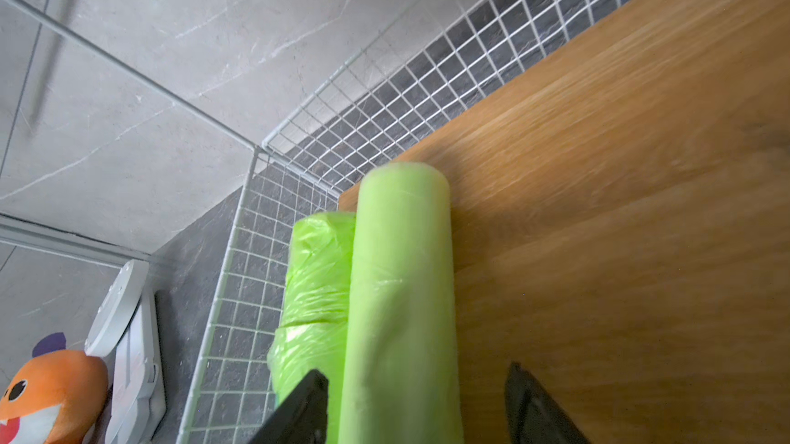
(1) What's the depth to the light green soft plastic roll located at (399, 440)?
A. 16.3cm B. 26.9cm C. 9.8cm D. 44.6cm
Solution: C
(2) If the end effector should aim straight at the light green soft plastic roll located at (399, 440), what in-plane move is needed?
Solution: 0.7cm left, then 1.8cm down
(3) How should the jaws travel relative to themselves to get to the wooden board located at (661, 176)?
A. 8.9cm right, then 4.6cm down, then 4.6cm forward B. 8.9cm left, then 4.6cm up, then 4.6cm forward C. 8.9cm left, then 4.6cm down, then 4.6cm forward D. 8.9cm right, then 4.6cm up, then 4.6cm forward
Solution: D
